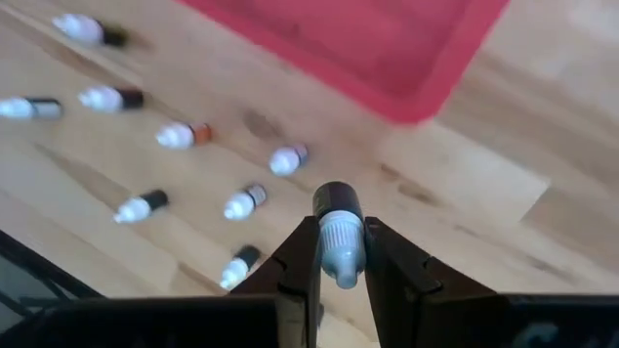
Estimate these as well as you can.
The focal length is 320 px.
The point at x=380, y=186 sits 24 cm from the camera.
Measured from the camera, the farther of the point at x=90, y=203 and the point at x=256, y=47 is the point at x=90, y=203.
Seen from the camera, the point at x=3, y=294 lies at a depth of 38 cm.
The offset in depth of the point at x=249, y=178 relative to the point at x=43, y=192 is -6 cm.
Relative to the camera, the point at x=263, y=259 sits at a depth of 28 cm.
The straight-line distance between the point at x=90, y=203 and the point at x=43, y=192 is 6 cm.
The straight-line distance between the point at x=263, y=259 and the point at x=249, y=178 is 7 cm.
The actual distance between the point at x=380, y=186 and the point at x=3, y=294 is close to 47 cm.
